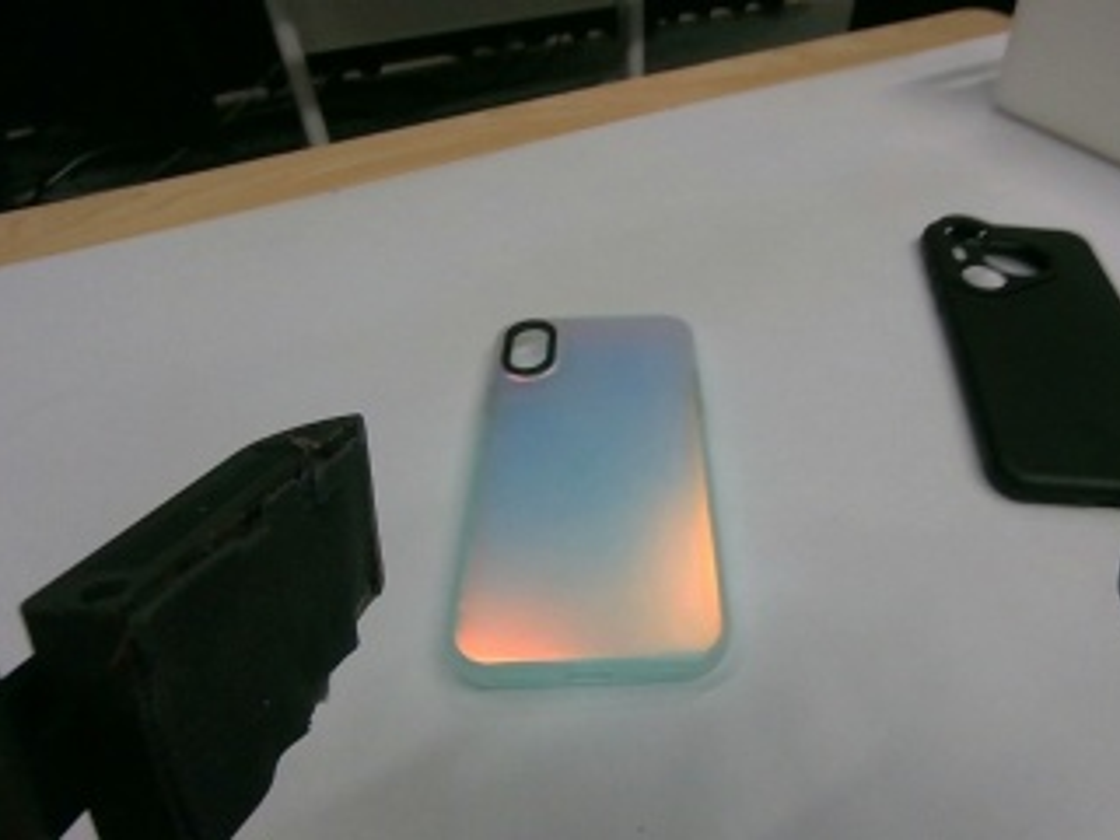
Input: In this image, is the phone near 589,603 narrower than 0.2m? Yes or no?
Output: Yes.
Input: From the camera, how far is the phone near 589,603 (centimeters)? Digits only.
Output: 20.2
